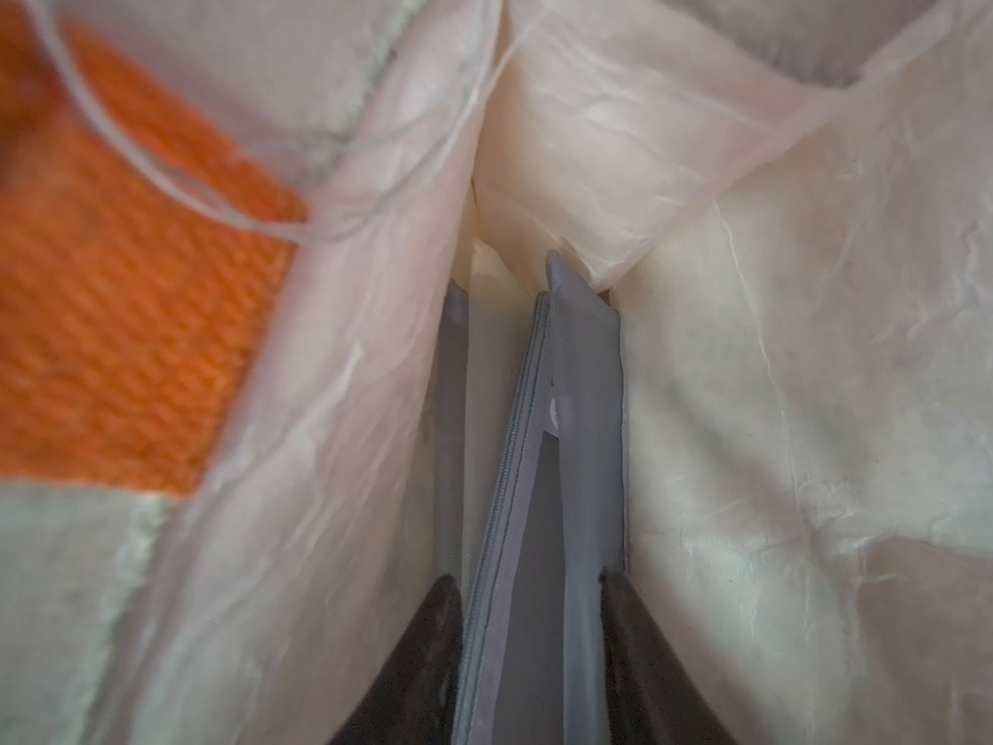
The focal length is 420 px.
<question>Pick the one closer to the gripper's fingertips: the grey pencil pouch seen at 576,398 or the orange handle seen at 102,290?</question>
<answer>the orange handle</answer>
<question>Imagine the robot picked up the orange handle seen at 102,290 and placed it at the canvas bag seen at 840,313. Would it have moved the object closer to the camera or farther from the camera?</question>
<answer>farther</answer>
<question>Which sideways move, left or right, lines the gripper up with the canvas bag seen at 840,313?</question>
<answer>right</answer>
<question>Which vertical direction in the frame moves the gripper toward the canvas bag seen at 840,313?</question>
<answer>up</answer>
